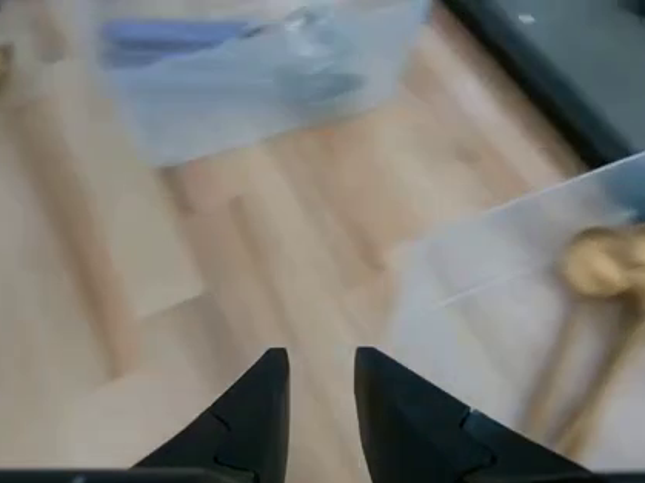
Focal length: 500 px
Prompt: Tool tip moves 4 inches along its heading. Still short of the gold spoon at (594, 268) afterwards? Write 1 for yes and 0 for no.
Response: 1

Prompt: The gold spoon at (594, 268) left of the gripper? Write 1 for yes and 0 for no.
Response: 0

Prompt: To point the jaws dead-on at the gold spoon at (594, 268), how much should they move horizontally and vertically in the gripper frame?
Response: 6.3 inches to the right, 1.4 inches down

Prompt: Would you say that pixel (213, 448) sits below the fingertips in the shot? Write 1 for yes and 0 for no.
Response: 1

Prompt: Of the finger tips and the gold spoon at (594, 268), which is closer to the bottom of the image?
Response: the finger tips

